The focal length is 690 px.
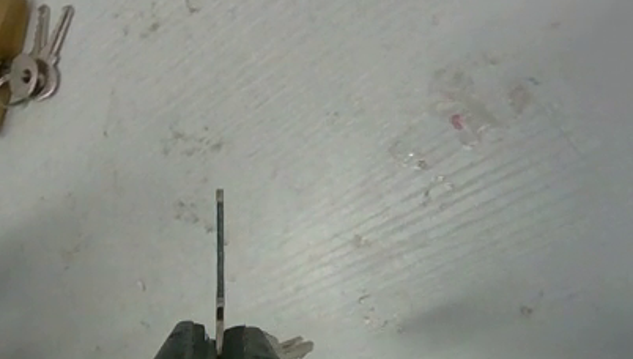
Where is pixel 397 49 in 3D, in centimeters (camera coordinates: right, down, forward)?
(2.7, -4.5, 25.0)

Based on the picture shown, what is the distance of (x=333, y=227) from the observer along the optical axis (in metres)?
0.25

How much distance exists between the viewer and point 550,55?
0.762 feet

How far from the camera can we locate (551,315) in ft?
0.74

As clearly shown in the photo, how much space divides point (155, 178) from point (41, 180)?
0.208 feet

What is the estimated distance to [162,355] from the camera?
114 mm

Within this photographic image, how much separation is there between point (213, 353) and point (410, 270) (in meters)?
0.12

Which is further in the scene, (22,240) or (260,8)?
(22,240)

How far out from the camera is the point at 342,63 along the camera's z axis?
0.845ft

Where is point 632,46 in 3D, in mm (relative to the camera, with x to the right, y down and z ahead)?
(95, -39, 224)

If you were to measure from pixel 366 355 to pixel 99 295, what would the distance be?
4.81 inches

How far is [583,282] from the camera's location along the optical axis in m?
0.22

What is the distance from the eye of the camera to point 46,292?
11.87 inches

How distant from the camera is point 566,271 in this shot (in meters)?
0.23

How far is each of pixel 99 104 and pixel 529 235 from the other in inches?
7.23

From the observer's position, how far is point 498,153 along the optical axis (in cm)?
23.6

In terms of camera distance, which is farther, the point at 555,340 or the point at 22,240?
the point at 22,240

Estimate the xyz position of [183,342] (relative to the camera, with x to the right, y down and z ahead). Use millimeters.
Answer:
(-24, 30, 121)

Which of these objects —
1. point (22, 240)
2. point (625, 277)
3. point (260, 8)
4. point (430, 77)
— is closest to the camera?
point (625, 277)

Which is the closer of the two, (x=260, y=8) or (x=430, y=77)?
(x=430, y=77)

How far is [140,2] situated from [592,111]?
0.593 ft

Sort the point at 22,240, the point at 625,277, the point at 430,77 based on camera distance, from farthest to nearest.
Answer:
1. the point at 22,240
2. the point at 430,77
3. the point at 625,277

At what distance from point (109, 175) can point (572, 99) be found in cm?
18.3
